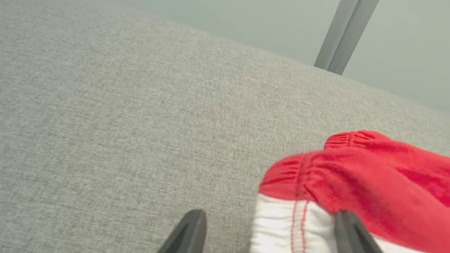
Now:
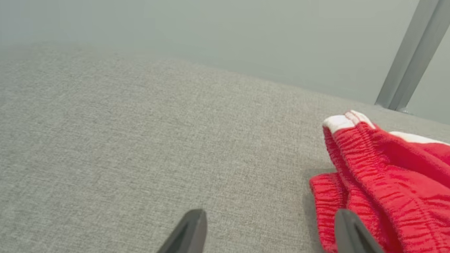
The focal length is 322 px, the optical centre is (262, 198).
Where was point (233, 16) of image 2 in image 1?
out of view
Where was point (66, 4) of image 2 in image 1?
out of view
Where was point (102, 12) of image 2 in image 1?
out of view
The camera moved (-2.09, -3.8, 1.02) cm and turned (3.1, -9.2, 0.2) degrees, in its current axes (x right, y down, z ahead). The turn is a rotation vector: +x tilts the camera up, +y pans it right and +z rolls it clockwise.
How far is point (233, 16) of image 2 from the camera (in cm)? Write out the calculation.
Same point in image 1: out of view, so can't triangulate
Depth ≈ 59.9 cm
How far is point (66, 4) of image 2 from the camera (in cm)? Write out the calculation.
Same point in image 1: out of view, so can't triangulate
Depth ≈ 61.9 cm
